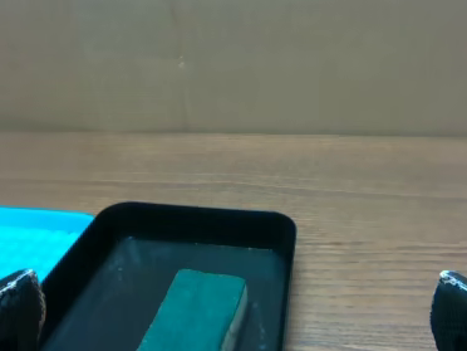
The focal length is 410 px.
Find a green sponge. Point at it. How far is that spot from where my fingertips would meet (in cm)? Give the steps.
Where the fingertips would meet: at (234, 292), depth ~ 9.5 cm
Green sponge: at (190, 339), depth ~ 26.7 cm
Forward = object depth - fingertip depth = 26.7 - 9.5 = 17.2 cm
Right of the fingertips ~ -2.9 cm
Down from the fingertips ~ 9.4 cm
Straight-line distance = sqrt(forward**2 + right**2 + down**2) = sqrt(17.2**2 + (-2.9)**2 + 9.4**2) = 19.8 cm
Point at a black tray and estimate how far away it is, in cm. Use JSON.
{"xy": [144, 240], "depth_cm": 40.8}
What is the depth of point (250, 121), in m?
0.639
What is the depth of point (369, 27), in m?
0.542
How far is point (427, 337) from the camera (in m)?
0.293
